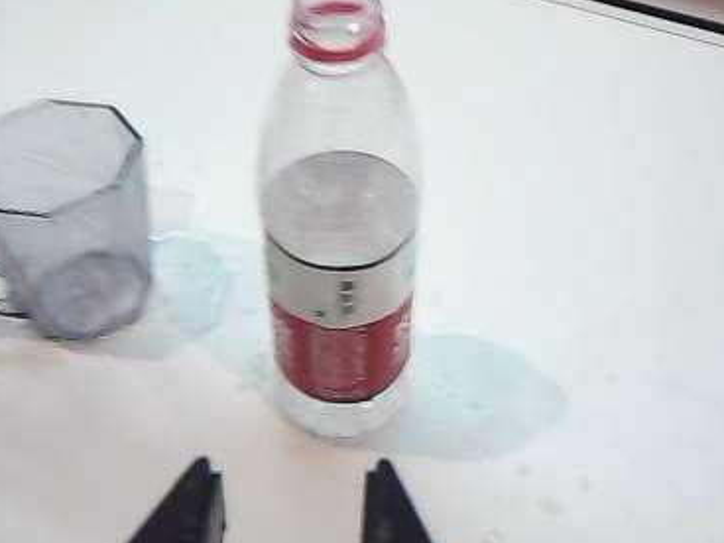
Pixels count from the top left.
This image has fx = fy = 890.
How much farther forward along the gripper's pointing direction is the mug than the fingertips?
Answer:
30.2 centimetres along the approach axis.
How much do the fingers need to go left or right to get in line with the mug?
Answer:
I'd say 15.9 centimetres left.
